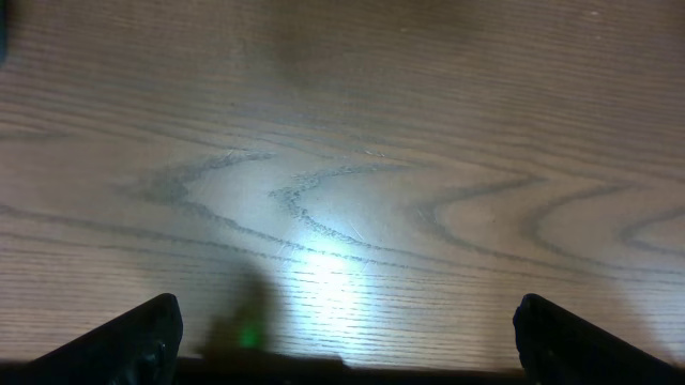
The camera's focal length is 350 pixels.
distance camera to the spot at [321, 201] (cm)	27.7
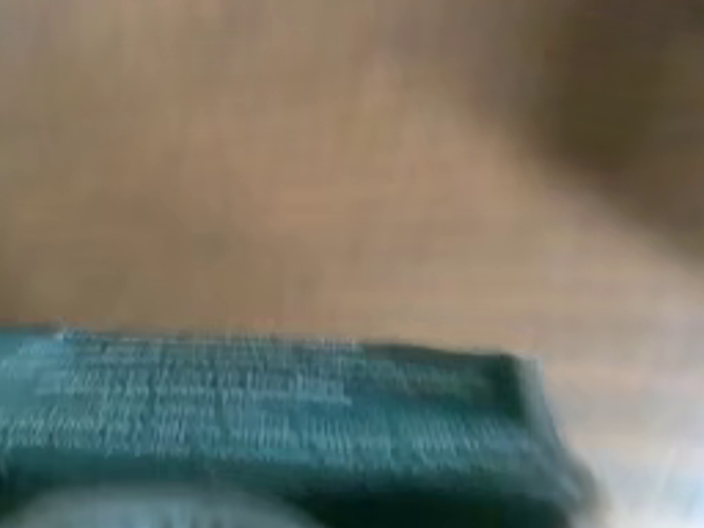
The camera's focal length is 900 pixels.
distance camera to the spot at [336, 265] (cm)	20.9
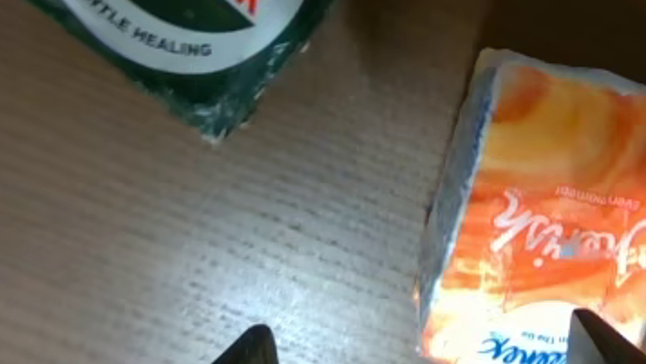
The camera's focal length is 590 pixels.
distance camera to the spot at [129, 337] (cm)	17.9
